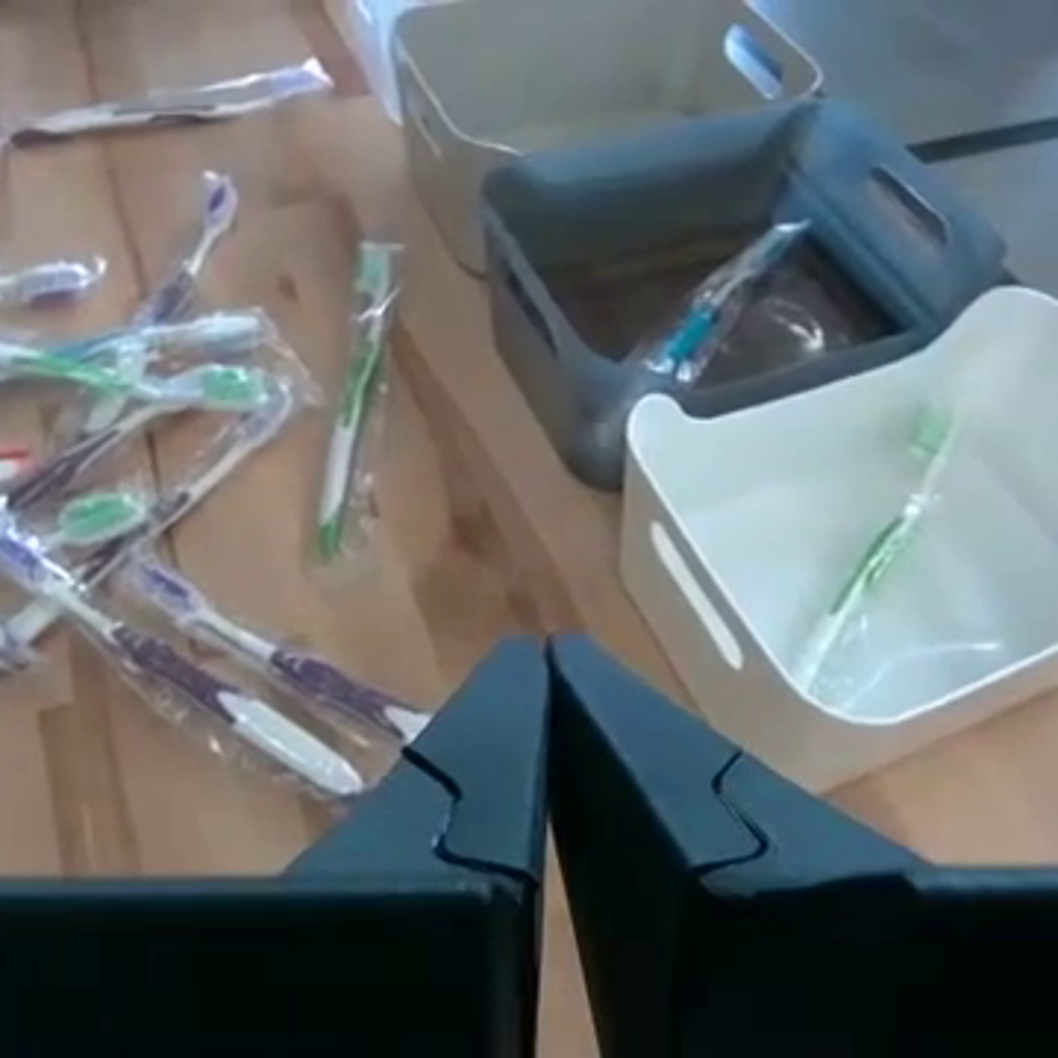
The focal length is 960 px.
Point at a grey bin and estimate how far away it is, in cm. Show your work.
Position in the image: (624, 216)
Edge pixels: (501, 354), (917, 162)
Apparent size = √((917 − 501)² + (354 − 162)²) = 458 px
Actual size ≈ 20.7 cm
Distance = focal length × actual size / apparent size = 960 × 20.7 / 458 = 43.4 cm
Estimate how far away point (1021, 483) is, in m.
0.40
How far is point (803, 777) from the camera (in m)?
0.32
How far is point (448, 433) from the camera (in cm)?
43.2
